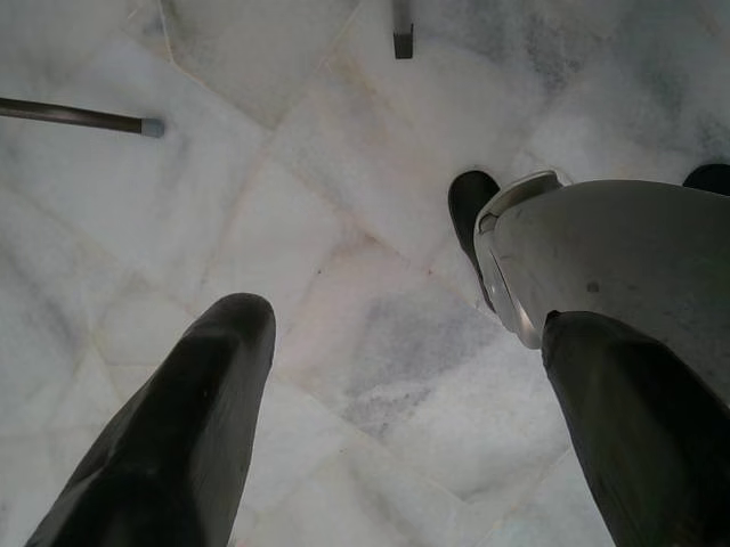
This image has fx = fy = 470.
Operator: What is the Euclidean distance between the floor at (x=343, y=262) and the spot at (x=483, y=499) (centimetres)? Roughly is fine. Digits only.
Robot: 40
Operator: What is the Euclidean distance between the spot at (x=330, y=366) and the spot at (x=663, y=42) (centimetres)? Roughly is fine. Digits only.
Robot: 58
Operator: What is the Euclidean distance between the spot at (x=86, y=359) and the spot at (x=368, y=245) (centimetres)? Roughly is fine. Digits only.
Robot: 49
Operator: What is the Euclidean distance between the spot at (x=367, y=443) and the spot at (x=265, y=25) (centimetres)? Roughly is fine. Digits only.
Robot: 59
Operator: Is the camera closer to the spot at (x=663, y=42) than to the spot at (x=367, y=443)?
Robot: yes
